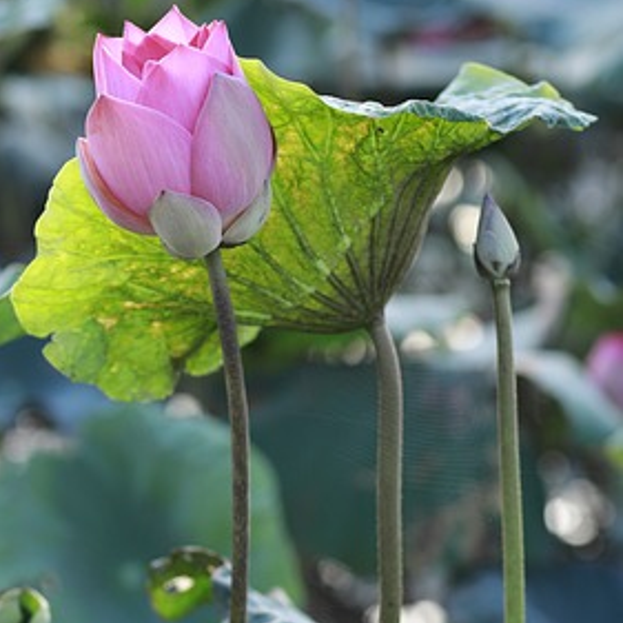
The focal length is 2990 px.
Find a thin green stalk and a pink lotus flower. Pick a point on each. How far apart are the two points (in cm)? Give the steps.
Thin green stalk: pixel (511, 526), depth ≈ 162.7 cm
Pink lotus flower: pixel (178, 138), depth ≈ 148.6 cm
Difference in the image plane ≈ 27.0 cm
Depth difference = 162.7 - 148.6 = 14.1 cm
Straight-line distance = sqrt(difference in the image plane^2 + depth difference^2) = sqrt(27.0^2 + 14.1^2) = 30.5 cm
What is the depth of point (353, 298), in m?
1.626
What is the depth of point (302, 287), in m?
1.631
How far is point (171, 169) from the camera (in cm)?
148.9
